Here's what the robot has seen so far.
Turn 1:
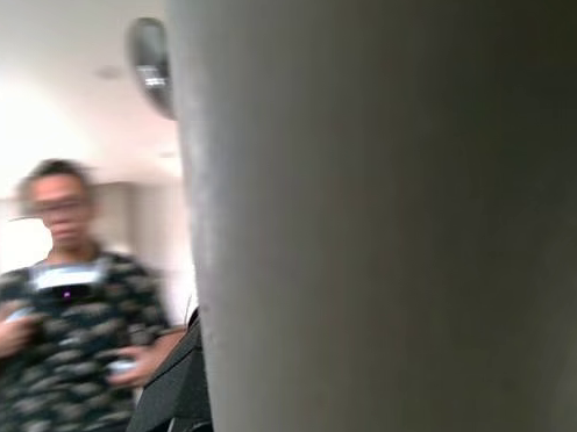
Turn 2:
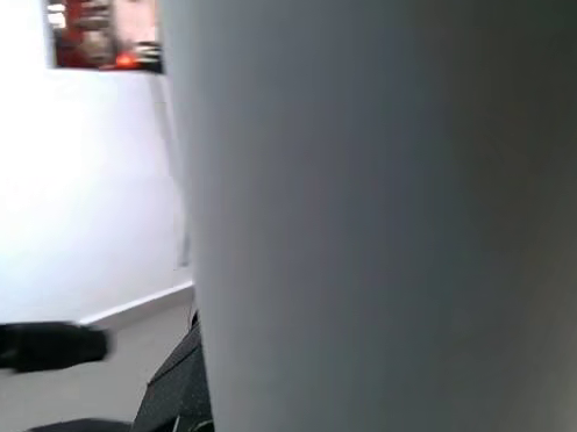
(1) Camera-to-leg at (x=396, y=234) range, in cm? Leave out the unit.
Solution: 5.2
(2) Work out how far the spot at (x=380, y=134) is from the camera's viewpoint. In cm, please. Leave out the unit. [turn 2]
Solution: 5.1
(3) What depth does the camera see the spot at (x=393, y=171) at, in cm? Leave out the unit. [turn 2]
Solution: 5.2
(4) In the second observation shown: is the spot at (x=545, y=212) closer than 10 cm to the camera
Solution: Yes
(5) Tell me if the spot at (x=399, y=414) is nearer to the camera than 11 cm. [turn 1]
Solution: Yes
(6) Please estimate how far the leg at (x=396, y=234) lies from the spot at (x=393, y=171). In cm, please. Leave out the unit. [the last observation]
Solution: 0.7
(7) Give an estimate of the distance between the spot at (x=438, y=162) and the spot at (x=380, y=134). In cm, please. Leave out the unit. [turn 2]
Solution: 0.7
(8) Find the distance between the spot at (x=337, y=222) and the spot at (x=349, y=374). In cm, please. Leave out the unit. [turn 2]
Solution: 1.8
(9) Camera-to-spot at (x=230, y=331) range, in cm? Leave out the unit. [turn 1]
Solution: 6.4
